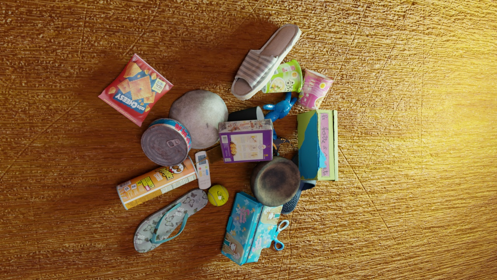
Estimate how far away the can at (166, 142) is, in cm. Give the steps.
Endpoints: (140, 142), (191, 142)
Real size: about 13.9 cm
Apparent size = 191 - 140 = 51 px
Focal length: about 360 px
Depth = focal length * real size / apparent size = 360 * 13.9 / 51 = 98.1 cm
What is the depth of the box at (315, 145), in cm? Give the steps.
Endpoints: (317, 109), (318, 180)
Real size: about 22.3 cm
Apparent size = sqrt((318 - 317)^2 + (180 - 109)^2) = 71 px
Depth = focal length * real size / apparent size = 360 * 22.3 / 71 = 113.1 cm
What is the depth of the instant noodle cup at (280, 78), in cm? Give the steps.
Endpoints: (261, 89), (301, 89)
Real size: about 11.8 cm
Apparent size = 301 - 261 = 40 px
Depth = focal length * real size / apparent size = 360 * 11.8 / 40 = 106.2 cm
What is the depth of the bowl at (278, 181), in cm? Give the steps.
Endpoints: (275, 156), (275, 206)
Real size: about 15.9 cm
Apparent size = 206 - 156 = 50 px
Depth = focal length * real size / apparent size = 360 * 15.9 / 50 = 114.5 cm
